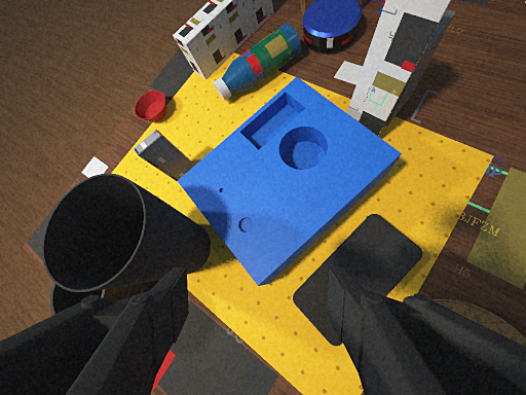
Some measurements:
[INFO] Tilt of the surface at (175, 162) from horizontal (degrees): 90°
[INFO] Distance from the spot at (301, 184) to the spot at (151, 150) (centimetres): 18cm
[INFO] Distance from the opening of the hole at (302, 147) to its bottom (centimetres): 3cm
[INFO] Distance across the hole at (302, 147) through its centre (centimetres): 5cm
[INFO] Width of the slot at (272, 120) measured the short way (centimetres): 4cm
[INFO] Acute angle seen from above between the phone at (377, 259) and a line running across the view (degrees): 43°
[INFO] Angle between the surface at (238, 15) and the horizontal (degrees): 90°
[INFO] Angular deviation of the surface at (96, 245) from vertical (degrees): 5°
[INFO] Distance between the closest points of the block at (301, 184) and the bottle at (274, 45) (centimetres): 7cm
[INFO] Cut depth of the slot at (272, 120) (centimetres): 2cm
